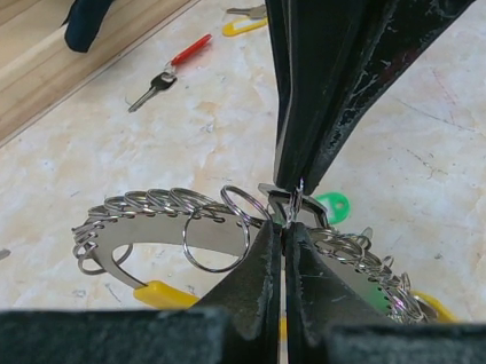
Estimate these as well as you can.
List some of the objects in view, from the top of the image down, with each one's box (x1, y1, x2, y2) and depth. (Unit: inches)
- yellow key tag: [222, 18, 267, 37]; 17.3 in
- red key tag: [170, 34, 212, 68]; 16.6 in
- metal key ring: [170, 188, 215, 213]; 6.1 in
- metal key ring: [146, 189, 179, 217]; 6.1 in
- metal key ring: [124, 190, 156, 214]; 6.1 in

